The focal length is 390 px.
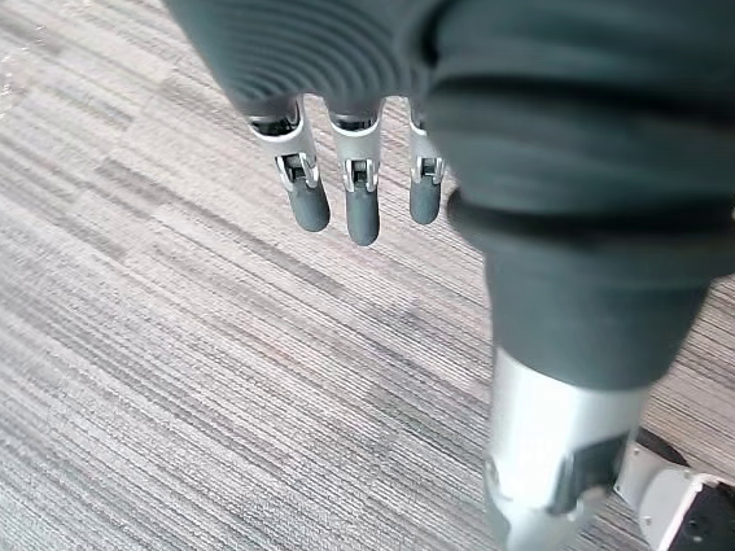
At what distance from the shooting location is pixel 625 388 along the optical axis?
0.058 metres

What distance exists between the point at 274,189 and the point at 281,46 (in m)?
0.406

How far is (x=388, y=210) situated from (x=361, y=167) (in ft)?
0.994

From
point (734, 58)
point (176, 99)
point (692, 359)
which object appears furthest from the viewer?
point (176, 99)

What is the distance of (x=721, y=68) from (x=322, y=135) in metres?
0.466

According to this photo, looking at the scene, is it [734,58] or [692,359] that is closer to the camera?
[734,58]

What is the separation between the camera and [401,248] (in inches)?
17.15

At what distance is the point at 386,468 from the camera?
0.382 m

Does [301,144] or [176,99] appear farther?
[176,99]

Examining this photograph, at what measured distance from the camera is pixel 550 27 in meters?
0.042

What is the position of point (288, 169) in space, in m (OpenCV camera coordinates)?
(-0.028, -0.038, 0.143)

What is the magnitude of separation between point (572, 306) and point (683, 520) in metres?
0.340

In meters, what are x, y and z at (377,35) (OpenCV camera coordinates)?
(0.002, -0.037, 0.062)

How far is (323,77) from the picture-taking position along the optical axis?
77mm

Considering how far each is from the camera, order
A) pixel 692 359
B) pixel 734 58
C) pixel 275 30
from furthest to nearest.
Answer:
pixel 692 359 > pixel 275 30 > pixel 734 58

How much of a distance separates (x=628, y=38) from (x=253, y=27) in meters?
0.054

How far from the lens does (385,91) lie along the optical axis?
0.075 meters

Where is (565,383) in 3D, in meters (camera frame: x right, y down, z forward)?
(0.031, 0.017, 0.059)

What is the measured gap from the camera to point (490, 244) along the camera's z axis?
2.17 inches

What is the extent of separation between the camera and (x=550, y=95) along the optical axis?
45 millimetres

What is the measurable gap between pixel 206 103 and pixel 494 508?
0.528m

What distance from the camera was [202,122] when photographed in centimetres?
48.2

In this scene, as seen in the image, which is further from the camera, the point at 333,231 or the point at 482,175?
the point at 333,231
